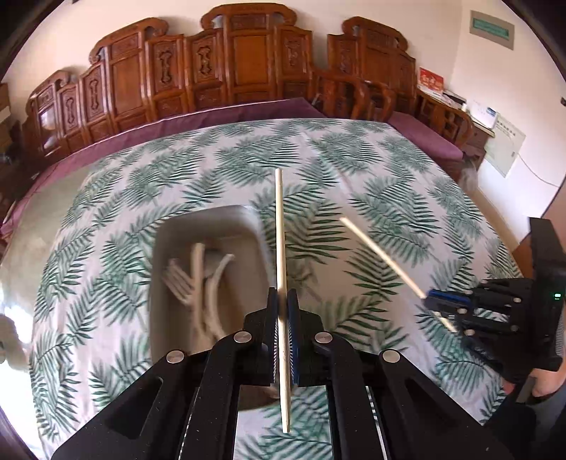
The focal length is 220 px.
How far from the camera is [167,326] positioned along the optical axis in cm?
19.0

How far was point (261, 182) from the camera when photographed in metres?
0.363

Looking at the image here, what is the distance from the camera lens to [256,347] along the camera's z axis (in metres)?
0.080

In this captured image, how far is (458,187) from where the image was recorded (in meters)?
0.417

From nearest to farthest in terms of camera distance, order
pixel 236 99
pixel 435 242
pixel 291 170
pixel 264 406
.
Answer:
pixel 264 406 → pixel 435 242 → pixel 291 170 → pixel 236 99

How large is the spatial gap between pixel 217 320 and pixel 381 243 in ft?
0.781

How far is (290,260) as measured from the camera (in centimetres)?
26.8

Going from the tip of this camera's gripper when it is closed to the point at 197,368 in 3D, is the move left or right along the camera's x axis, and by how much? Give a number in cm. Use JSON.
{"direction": "left", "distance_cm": 3.2}

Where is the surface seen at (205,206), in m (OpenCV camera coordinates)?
(-0.120, -0.053, 0.322)

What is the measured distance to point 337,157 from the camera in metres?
0.431

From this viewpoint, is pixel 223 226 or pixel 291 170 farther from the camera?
pixel 291 170

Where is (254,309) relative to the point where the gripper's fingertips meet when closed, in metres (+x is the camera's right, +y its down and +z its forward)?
(-0.030, 0.039, 0.095)

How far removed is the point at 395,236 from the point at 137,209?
42.8cm

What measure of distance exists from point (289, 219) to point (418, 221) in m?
0.226

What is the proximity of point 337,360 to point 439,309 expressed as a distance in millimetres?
177

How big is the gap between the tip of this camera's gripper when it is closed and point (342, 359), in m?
0.067

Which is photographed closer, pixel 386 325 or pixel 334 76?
pixel 386 325

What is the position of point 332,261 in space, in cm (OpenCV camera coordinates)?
(6.3, 2.6, 26.9)

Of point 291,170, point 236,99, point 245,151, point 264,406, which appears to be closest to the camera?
point 264,406

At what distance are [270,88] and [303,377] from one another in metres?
1.276

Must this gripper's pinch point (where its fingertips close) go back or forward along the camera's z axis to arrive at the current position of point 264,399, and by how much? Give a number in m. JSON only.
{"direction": "forward", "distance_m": 0.036}

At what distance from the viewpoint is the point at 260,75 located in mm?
924

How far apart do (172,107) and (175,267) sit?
1130mm

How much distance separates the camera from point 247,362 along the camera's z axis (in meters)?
0.072

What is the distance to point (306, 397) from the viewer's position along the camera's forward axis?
0.169 m

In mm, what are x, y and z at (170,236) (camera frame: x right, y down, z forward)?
(-135, -5, 238)

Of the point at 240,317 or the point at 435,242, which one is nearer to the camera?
the point at 240,317
